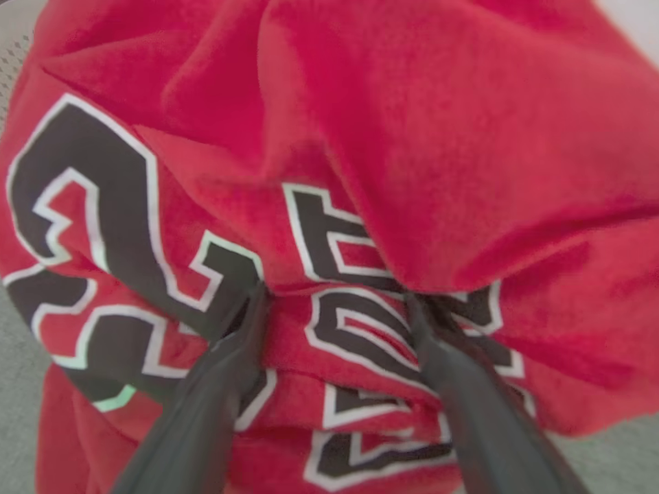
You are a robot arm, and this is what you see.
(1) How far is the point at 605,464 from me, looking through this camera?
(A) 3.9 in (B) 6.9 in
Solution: (A) 3.9 in
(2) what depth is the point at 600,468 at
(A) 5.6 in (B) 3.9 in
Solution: (B) 3.9 in
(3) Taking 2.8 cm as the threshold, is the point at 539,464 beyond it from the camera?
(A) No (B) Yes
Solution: (B) Yes
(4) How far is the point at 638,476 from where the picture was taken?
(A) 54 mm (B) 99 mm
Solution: (B) 99 mm
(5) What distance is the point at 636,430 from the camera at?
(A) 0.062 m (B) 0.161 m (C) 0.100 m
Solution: (C) 0.100 m
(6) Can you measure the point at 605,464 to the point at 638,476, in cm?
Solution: 1.2 cm
